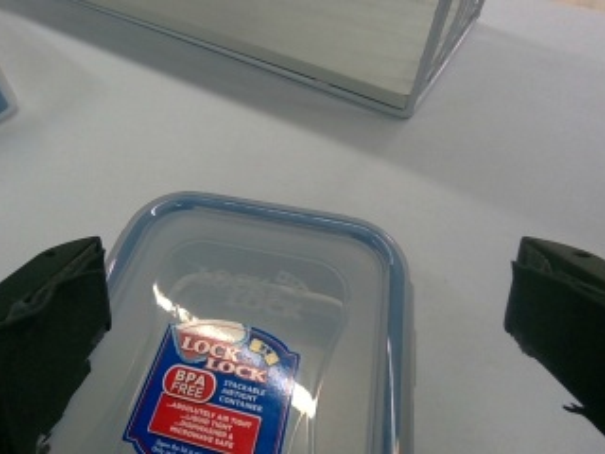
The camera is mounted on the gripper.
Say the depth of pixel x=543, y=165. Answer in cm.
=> I'd say 23.9 centimeters.
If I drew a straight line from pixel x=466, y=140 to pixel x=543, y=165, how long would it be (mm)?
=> ~43 millimeters
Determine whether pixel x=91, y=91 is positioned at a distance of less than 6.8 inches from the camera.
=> no
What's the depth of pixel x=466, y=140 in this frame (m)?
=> 0.249 meters.
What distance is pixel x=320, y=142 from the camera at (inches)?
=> 9.5 inches, roughly.
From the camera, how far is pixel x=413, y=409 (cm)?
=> About 15.3 centimeters.
